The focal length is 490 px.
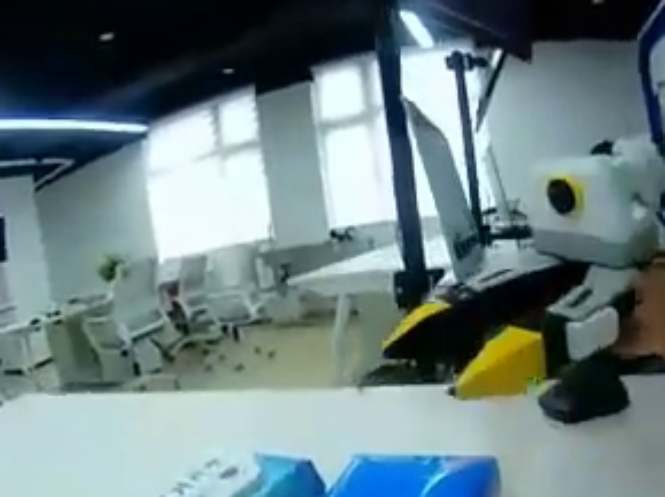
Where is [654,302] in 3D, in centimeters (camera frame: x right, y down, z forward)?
(20.1, 2.4, 25.5)

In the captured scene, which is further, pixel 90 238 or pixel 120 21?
pixel 90 238

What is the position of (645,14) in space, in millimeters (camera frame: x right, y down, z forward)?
(2516, -2202, 3172)

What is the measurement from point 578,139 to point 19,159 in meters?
5.858

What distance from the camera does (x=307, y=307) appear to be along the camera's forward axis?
176.18 inches

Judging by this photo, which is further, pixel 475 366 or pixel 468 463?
pixel 468 463

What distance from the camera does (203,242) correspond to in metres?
5.085

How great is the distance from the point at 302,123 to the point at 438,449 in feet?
15.070

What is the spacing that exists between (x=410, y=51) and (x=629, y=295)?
4.499 meters

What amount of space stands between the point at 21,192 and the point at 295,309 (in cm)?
386.7

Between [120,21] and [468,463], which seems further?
[120,21]

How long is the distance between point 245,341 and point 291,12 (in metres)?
2.806

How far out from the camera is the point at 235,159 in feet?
16.181

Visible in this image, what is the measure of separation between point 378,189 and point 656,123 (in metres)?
2.630

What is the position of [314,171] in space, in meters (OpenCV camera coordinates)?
(-0.184, -0.760, 4.709)

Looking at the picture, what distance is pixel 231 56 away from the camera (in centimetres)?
413.9

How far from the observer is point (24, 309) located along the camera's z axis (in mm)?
4862

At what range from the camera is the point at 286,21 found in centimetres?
369.0

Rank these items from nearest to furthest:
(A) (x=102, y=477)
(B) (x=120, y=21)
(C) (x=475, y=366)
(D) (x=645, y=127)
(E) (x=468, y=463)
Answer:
(C) (x=475, y=366)
(E) (x=468, y=463)
(A) (x=102, y=477)
(B) (x=120, y=21)
(D) (x=645, y=127)

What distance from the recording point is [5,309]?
3.057 metres

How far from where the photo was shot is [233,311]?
13.132 ft

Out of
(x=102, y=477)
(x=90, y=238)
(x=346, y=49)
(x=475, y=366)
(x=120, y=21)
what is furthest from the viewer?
(x=90, y=238)

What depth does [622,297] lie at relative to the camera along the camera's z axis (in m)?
0.227
